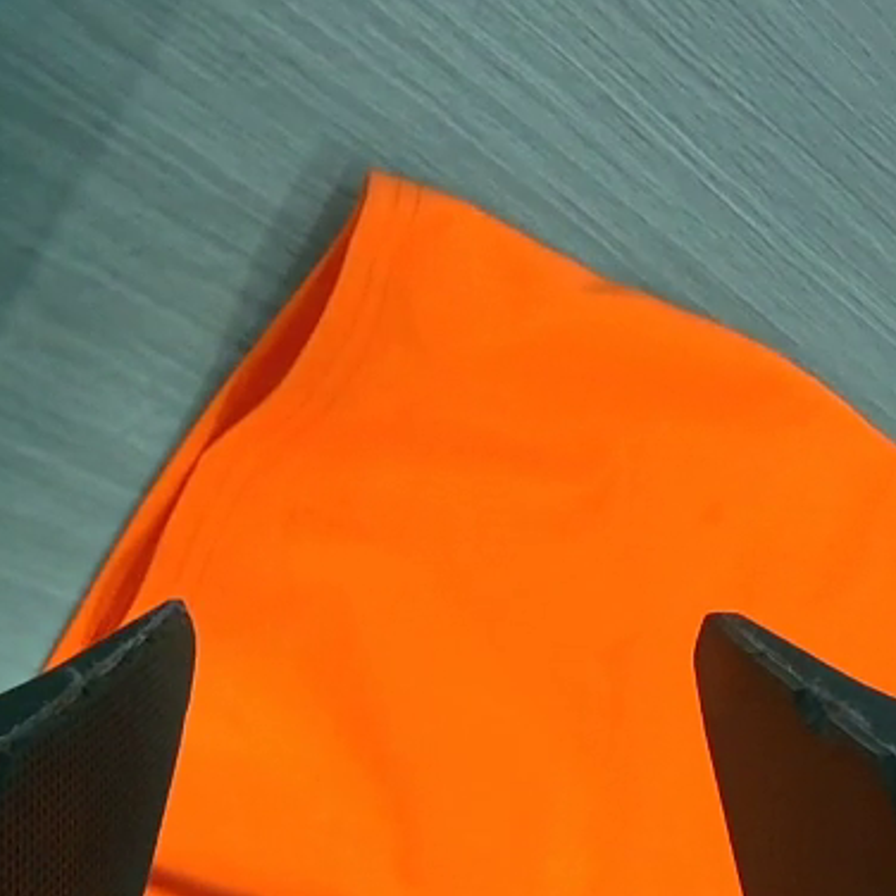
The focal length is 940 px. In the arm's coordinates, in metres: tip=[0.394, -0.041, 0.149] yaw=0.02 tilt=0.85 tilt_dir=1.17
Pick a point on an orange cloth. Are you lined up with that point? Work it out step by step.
Orange cloth: pixel (453, 523)
Going straight down, the gripper lands at: (257, 522)
Error right in the picture ≈ 0.062 m
Error up in the picture ≈ -0.003 m
Picture right, in the arm's axes = (cos(yaw), sin(yaw)) = (cos(0.02), sin(0.02)) = (1.000, 0.020)
Picture up, in the arm's axes = (-sin(yaw), cos(yaw)) = (-0.020, 1.000)
Move = error right × picture right + error up × picture up = 0.062 × (1.000, 0.020) + (-0.003) × (-0.020, 1.000) = (0.062, -0.002) m
New position = tip + move = (0.394, -0.041) + (0.062, -0.002) = (0.456, -0.043) m
Length of the move = √(0.062² + (-0.002)²) = 0.062 m
Lined up (within 0.02 m)? 0.062 ≥ 0.02, so no
